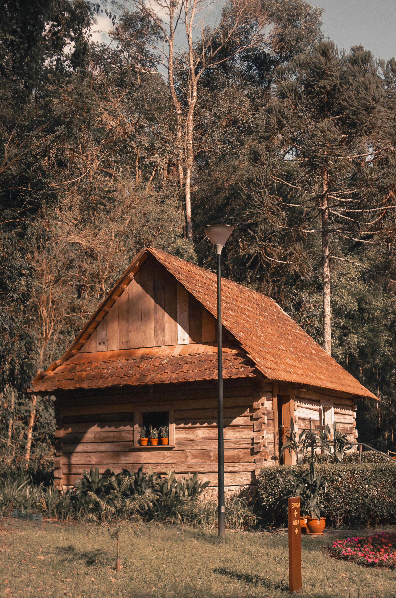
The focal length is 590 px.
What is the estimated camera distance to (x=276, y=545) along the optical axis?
992 centimetres

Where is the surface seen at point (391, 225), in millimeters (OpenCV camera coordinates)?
(8178, -3111, 25125)

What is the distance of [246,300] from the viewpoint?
18281mm

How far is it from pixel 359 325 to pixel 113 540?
25325mm

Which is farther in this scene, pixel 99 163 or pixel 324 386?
pixel 99 163

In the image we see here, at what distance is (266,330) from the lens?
16.5 m

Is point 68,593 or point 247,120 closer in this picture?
point 68,593

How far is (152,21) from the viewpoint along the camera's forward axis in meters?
38.6

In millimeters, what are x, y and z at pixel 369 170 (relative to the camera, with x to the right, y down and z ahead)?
(6600, -4968, 22906)

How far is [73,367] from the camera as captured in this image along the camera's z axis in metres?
15.0

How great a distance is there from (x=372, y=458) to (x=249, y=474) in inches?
271

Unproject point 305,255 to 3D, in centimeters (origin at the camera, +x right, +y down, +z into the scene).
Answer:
(468, -191, 2600)

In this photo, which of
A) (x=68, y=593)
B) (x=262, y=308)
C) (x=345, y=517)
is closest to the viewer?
(x=68, y=593)

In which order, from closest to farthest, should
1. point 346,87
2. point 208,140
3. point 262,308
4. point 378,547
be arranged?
point 378,547
point 262,308
point 346,87
point 208,140

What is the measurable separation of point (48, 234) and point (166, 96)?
21.5 m

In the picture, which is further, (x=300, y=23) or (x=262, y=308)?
(x=300, y=23)

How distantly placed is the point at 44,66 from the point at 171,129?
63.7 feet

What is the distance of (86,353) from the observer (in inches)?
607

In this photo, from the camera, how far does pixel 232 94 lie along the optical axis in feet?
123

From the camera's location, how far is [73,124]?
13742mm

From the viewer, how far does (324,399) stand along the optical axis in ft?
59.5

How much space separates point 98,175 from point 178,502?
1440 cm

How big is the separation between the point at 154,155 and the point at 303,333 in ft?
51.9
